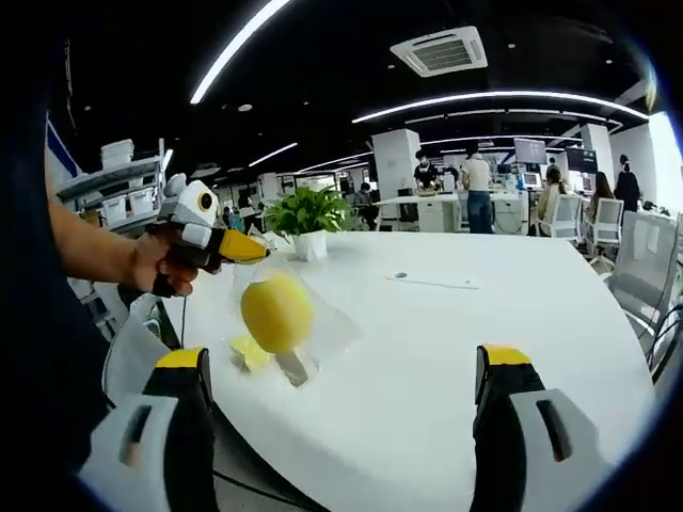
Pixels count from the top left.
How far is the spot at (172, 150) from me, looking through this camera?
Roughly 322.3 cm from the viewpoint.

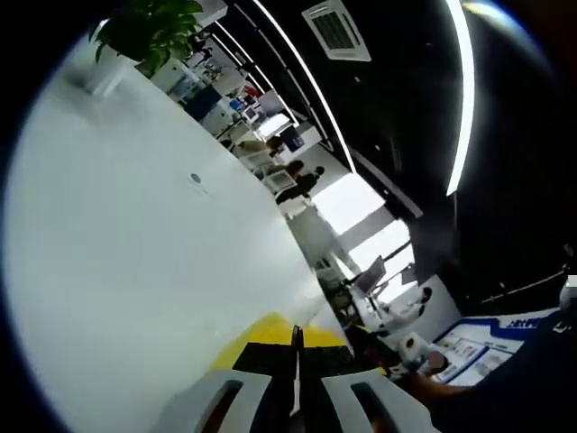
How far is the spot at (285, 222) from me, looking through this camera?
Roughly 112.9 cm from the viewpoint.

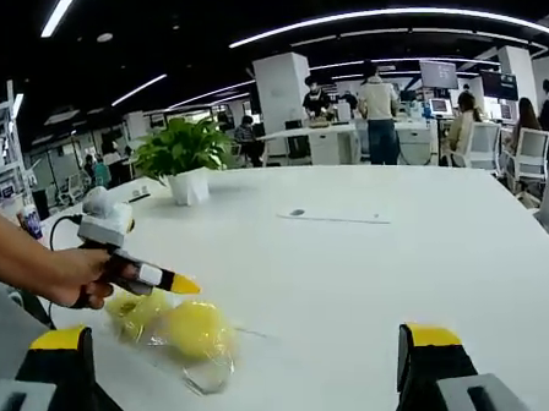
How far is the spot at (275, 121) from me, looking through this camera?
Roughly 572.4 cm from the viewpoint.

